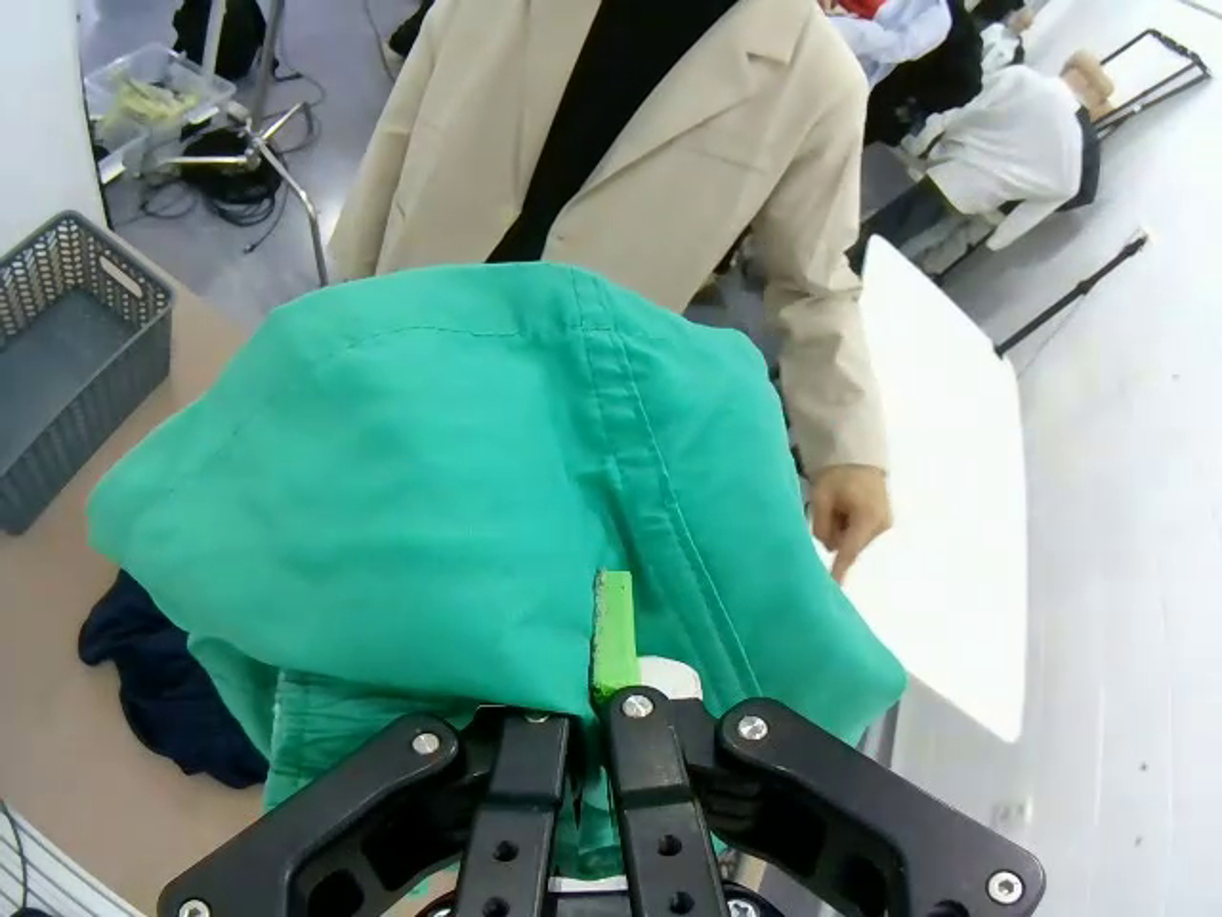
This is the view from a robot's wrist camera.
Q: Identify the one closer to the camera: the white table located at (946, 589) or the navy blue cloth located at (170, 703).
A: the navy blue cloth
